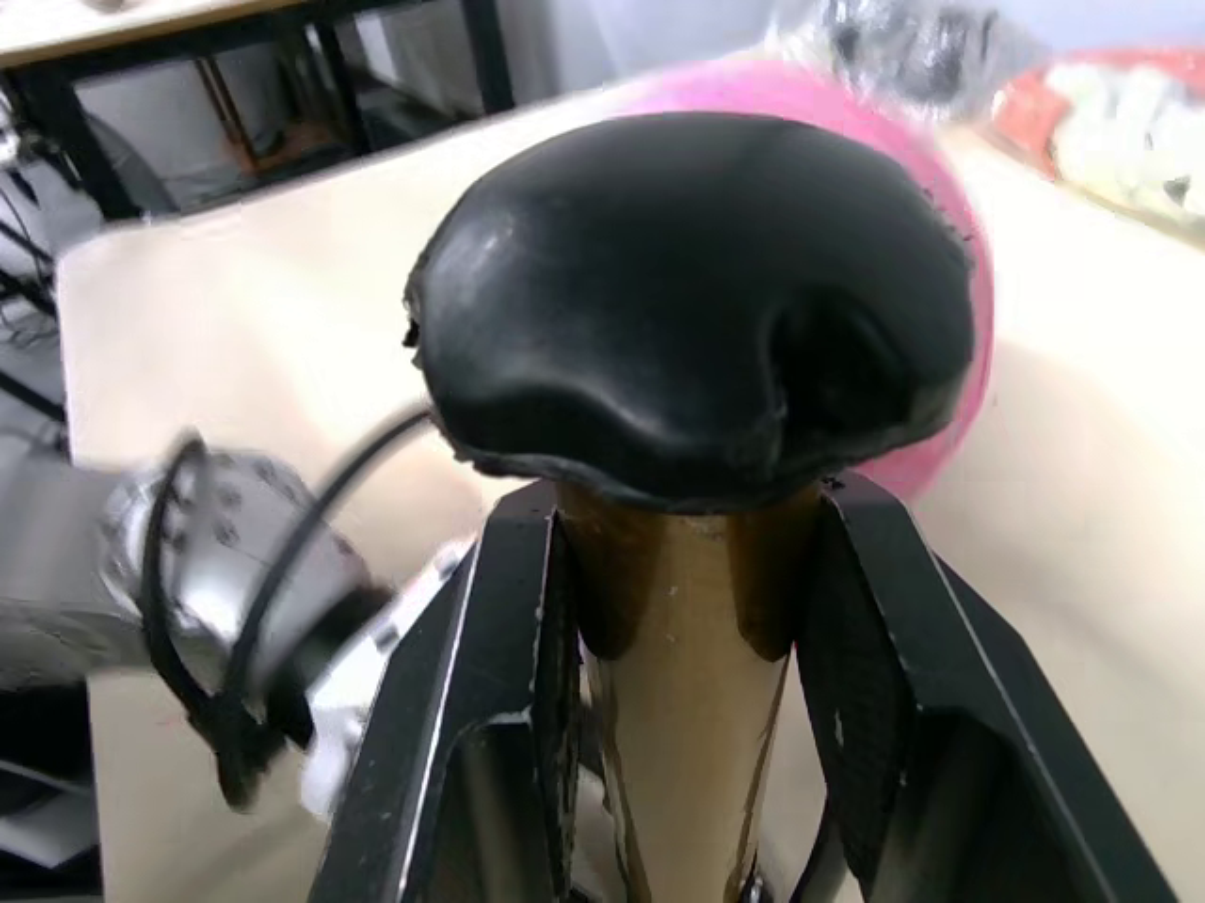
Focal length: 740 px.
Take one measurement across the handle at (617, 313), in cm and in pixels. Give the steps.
Physical span ~ 4.8 cm
Opposite edges: (407, 313), (972, 313)
Span in pixels = 972 - 407 = 565 px
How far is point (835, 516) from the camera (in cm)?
7.4
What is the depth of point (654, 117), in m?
0.07
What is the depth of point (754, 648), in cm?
7.9
